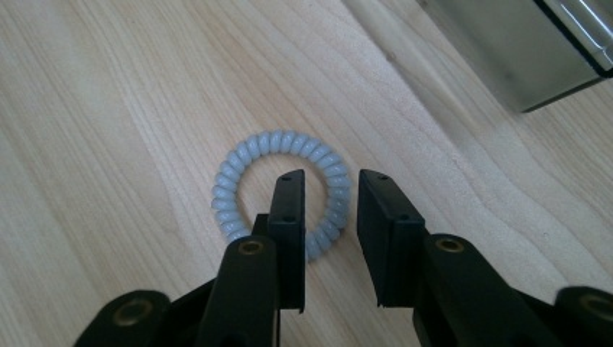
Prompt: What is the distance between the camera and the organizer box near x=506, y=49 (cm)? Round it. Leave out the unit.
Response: 10

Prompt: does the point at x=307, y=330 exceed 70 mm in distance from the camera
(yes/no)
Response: yes

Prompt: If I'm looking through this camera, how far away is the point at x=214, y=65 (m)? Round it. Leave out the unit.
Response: 0.13

